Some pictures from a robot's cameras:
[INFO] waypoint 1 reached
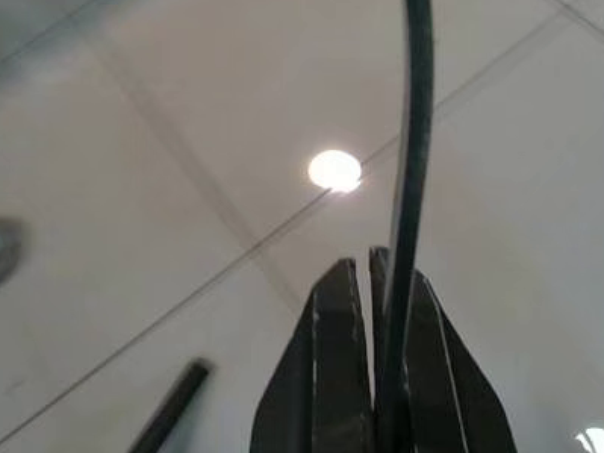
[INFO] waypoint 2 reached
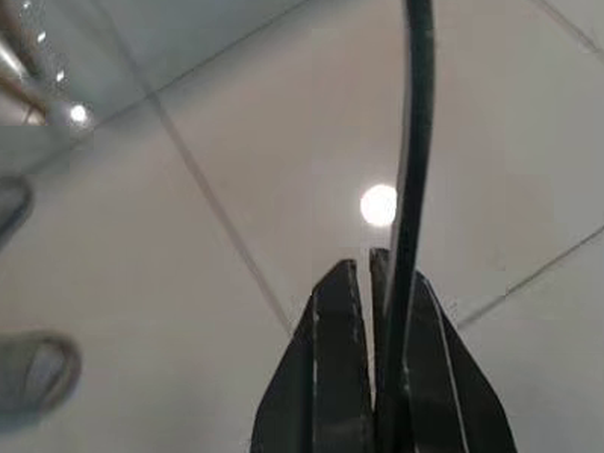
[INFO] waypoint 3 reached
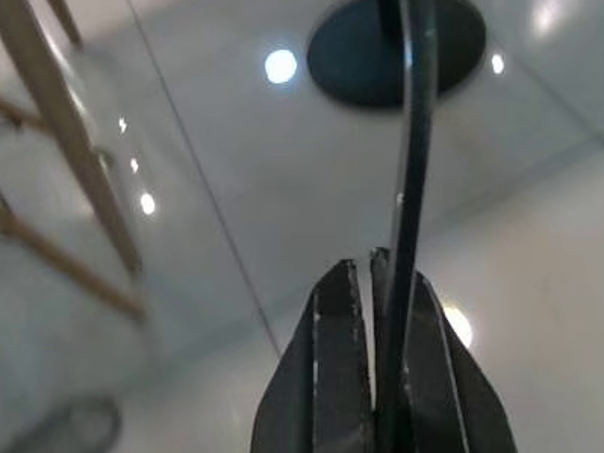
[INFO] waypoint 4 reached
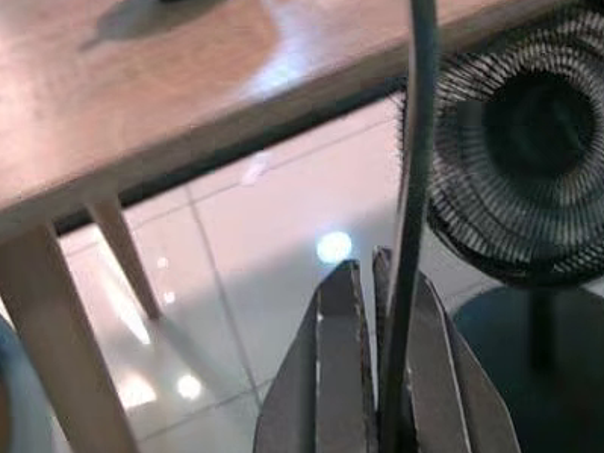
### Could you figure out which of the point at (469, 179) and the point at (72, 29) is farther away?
Between the point at (72, 29) and the point at (469, 179), the one that lies farther from the camera is the point at (469, 179).

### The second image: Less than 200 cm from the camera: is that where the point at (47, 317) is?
Yes.

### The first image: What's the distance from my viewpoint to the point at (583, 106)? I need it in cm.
From where the picture was taken, the point at (583, 106) is about 80.6 cm away.

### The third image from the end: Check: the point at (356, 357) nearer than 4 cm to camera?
No.

